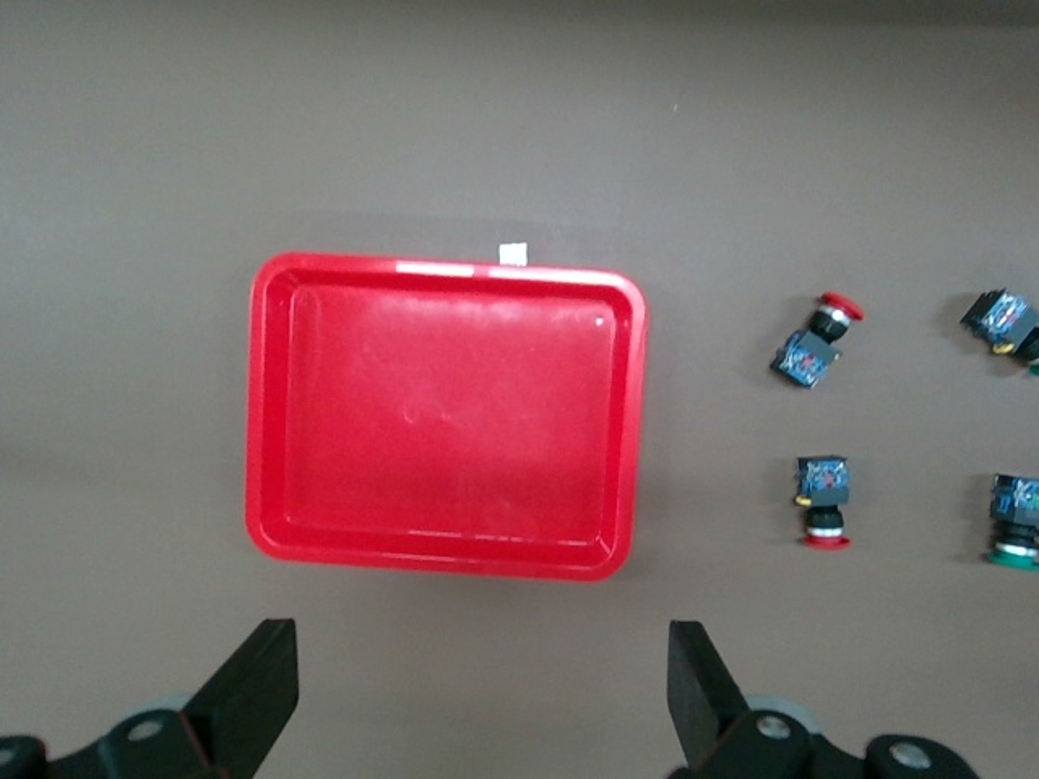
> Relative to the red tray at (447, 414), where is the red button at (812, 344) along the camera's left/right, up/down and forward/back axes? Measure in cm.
31.3 to the right, then 6.0 up, then 3.1 back
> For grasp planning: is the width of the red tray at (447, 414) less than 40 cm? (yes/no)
yes
